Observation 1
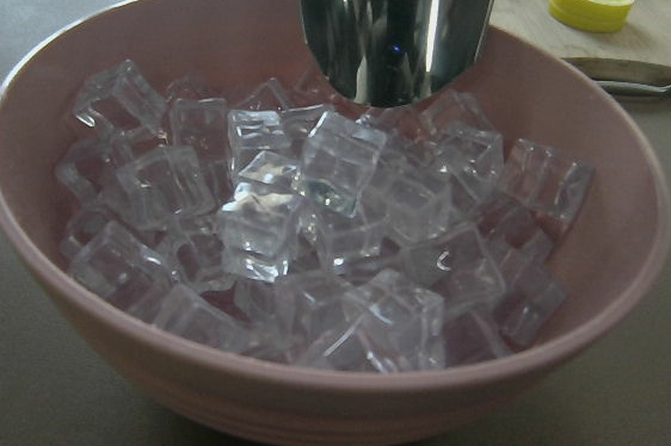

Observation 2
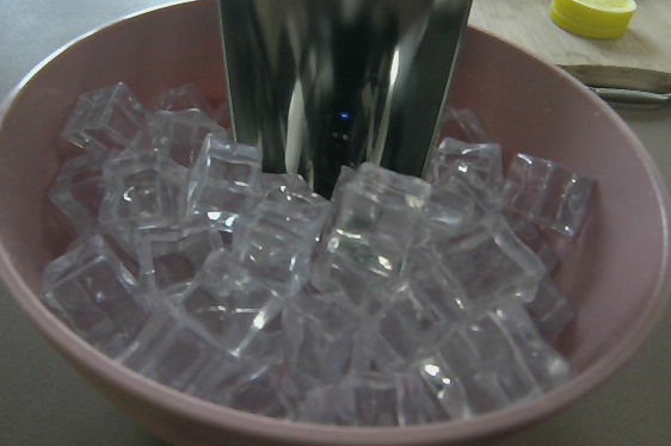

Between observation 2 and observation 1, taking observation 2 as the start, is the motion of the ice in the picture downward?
No.
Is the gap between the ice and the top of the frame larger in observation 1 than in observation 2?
No.
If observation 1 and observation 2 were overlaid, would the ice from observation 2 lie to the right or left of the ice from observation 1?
Right.
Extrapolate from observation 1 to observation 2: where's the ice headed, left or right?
Right.
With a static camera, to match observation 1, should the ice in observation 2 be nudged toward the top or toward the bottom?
Toward the top.
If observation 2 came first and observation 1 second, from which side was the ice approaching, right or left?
Right.
